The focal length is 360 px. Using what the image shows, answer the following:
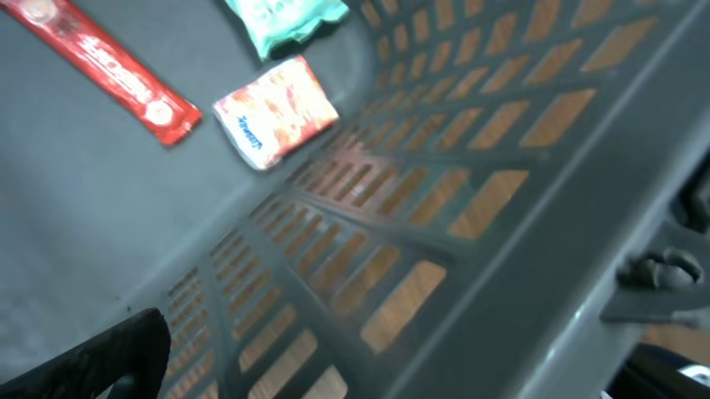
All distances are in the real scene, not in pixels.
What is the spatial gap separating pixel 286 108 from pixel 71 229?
170 mm

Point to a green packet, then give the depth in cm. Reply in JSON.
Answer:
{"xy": [282, 17], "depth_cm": 26.6}

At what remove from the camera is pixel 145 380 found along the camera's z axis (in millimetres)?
83

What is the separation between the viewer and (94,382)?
6.7 cm

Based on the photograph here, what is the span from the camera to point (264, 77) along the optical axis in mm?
271

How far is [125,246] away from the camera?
25.2cm

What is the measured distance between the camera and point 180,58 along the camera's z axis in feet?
0.84

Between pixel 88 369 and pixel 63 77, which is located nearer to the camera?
pixel 88 369

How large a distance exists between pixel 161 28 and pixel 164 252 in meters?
0.16

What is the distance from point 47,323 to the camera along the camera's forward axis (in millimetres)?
238

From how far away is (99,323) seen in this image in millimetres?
248

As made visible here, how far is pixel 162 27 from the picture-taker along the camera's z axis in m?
0.25

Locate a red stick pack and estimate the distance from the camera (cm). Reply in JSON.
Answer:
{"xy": [111, 64], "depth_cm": 24.0}

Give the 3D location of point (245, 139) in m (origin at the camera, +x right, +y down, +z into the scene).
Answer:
(-0.082, -0.046, 0.267)

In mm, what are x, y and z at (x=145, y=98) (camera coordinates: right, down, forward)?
(-146, -71, 248)

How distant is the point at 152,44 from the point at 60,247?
0.501 feet

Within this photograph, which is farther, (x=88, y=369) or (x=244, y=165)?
(x=244, y=165)

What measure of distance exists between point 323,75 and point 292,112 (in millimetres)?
45

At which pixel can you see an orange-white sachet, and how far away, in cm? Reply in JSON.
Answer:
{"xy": [275, 111], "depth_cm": 27.3}
